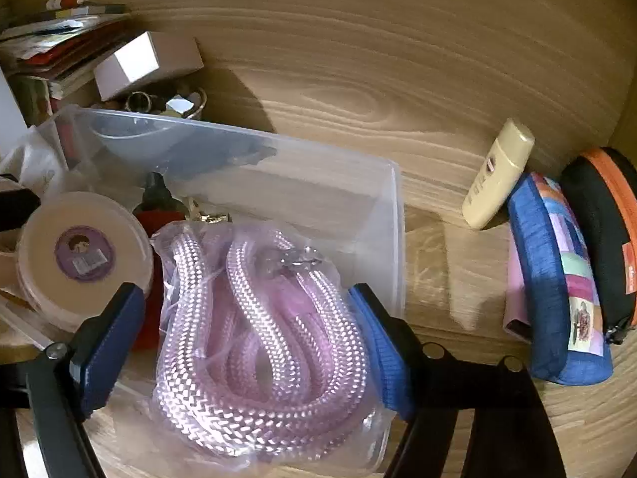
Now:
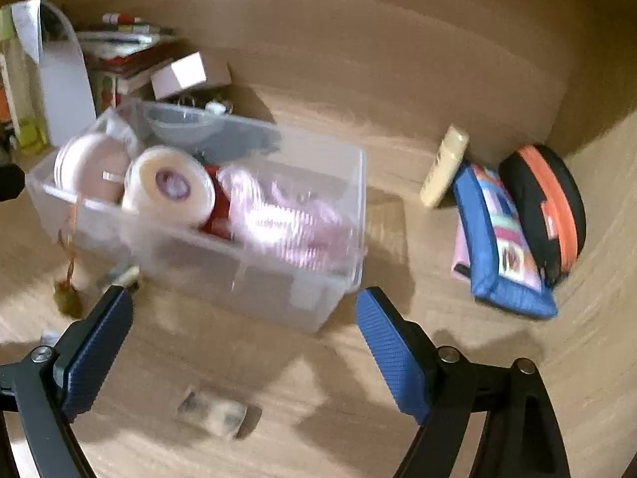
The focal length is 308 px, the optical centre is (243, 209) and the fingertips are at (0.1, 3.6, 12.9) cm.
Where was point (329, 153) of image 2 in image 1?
[345, 168]
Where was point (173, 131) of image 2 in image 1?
[124, 144]
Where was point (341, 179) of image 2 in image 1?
[364, 196]
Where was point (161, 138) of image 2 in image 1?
[113, 152]
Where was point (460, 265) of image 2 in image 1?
[517, 322]
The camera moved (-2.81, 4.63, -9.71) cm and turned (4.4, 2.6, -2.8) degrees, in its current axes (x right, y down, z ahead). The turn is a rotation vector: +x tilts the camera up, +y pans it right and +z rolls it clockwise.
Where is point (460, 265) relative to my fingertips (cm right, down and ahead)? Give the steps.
Match in image 1: (517, 322)
Lens distortion: too large to triangulate
Depth by eye ≈ 24.3 cm
Right of the camera ≈ 21.2 cm
Down from the camera ≈ 5.4 cm
From the fingertips = (right, down, depth) − fingertips = (21.2, 5.4, 24.3) − (0.1, 3.6, 12.9) = (21.1, 1.8, 11.4) cm
Between the fingers? no
